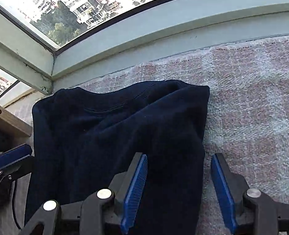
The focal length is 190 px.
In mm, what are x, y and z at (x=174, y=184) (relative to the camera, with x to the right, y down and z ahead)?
(20, 47, 127)

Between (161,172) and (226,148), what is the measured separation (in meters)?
0.051

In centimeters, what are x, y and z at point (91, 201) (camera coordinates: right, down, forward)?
(-2.5, 3.7, 7.6)

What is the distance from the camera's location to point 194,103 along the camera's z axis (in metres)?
0.140

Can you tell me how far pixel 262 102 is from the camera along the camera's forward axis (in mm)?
125

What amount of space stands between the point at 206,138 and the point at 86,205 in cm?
10.3

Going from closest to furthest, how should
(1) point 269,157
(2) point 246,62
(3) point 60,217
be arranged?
(3) point 60,217, (1) point 269,157, (2) point 246,62

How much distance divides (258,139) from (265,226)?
0.274 ft

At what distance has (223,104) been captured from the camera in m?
0.143

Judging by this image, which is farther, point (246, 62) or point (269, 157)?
point (246, 62)

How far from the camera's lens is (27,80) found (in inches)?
11.33

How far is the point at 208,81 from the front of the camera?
0.158 m

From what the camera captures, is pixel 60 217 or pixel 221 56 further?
pixel 221 56

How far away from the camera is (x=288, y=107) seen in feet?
0.365

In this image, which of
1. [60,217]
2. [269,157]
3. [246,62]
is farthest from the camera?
[246,62]

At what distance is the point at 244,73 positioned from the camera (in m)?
0.141

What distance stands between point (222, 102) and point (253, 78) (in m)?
0.034

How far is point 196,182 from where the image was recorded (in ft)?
0.400

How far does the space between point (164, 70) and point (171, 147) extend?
0.091 m

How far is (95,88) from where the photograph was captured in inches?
9.59

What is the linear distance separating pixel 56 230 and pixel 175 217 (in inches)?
3.36

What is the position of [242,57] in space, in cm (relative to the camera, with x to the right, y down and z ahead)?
(8.5, -5.3, 14.6)
